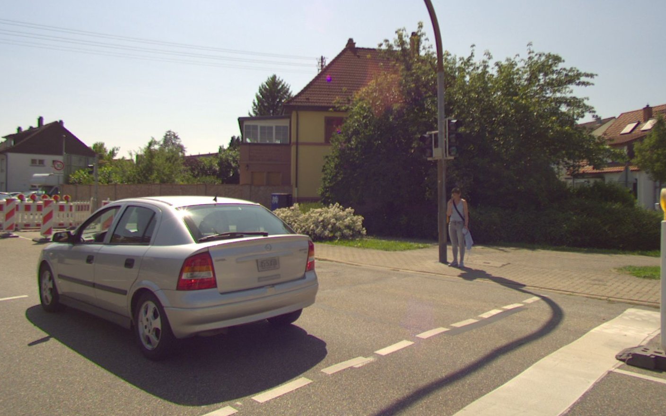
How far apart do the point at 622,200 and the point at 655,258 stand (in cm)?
692

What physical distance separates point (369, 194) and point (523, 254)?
6.88 m

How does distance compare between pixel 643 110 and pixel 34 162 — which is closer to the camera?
pixel 643 110

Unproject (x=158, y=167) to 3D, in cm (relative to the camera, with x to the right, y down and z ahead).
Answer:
(-1288, -292, 3510)

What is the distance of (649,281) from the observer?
8133 millimetres

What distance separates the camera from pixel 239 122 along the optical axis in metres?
27.6

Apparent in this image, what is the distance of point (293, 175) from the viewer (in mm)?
27062

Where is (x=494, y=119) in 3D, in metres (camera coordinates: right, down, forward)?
(6.13, -3.28, 17.60)

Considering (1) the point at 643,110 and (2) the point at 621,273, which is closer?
(2) the point at 621,273

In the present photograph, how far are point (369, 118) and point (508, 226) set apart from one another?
7423 millimetres

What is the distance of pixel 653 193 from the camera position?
37806mm

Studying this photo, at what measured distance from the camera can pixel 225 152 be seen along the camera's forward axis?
193ft

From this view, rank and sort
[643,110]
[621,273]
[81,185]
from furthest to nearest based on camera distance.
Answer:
1. [643,110]
2. [81,185]
3. [621,273]

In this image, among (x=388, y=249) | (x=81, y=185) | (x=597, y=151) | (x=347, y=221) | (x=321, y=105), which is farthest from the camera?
(x=81, y=185)

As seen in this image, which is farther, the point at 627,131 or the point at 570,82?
the point at 627,131

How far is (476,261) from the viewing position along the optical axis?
10422 millimetres

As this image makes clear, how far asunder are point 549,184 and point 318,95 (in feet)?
49.2

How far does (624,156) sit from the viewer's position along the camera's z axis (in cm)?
1872

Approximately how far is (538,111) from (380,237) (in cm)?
726

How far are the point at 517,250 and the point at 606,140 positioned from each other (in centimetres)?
832

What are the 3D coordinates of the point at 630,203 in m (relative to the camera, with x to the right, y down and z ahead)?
(11.51, -0.20, 17.96)

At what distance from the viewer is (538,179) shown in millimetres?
16355

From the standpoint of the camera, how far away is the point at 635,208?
50.8ft
